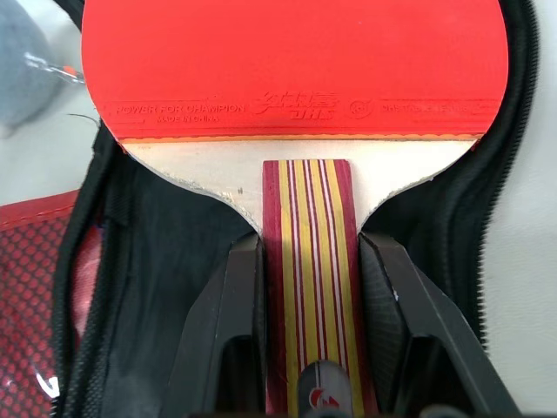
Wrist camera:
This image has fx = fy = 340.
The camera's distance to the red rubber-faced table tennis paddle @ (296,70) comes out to 0.11m.
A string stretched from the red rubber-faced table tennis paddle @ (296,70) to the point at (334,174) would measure 0.04m.
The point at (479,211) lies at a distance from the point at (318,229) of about 0.07m.
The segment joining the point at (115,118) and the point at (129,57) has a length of 0.02m.
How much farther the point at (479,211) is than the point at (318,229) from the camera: 0.04m.
